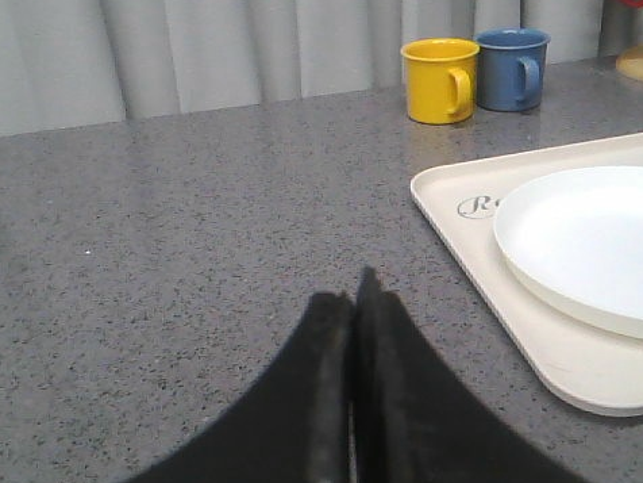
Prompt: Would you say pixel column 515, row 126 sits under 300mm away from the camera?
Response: Nope.

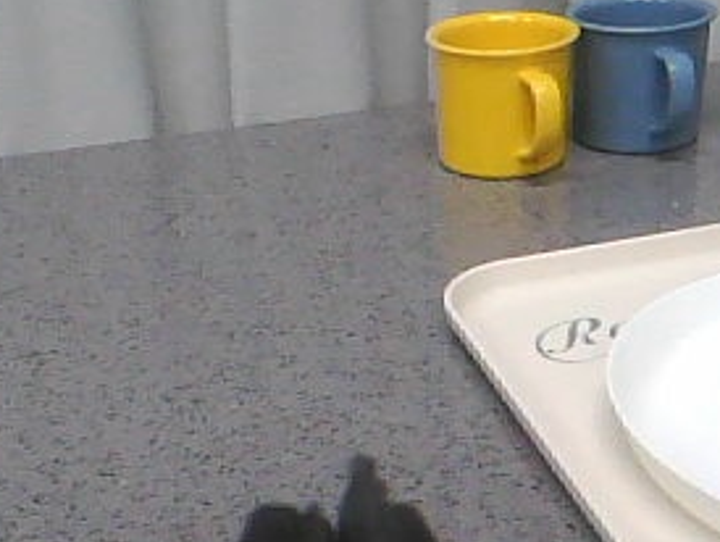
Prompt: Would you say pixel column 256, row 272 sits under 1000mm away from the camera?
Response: Yep.

